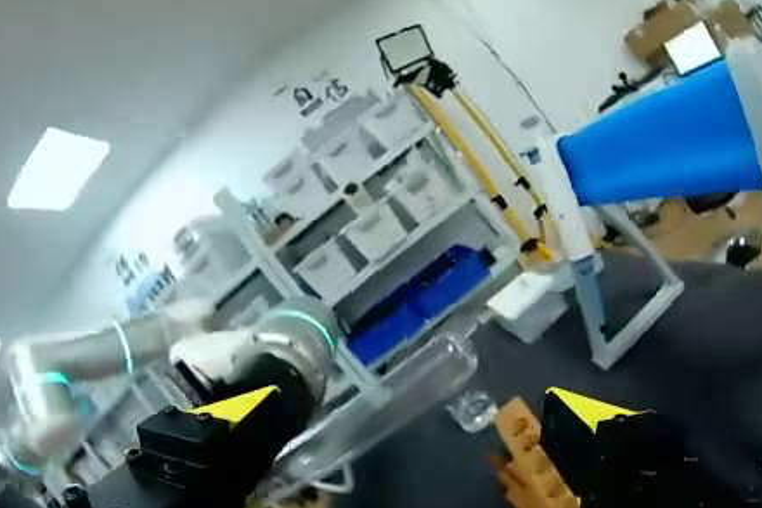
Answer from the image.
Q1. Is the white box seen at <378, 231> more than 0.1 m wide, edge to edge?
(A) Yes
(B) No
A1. (A) Yes

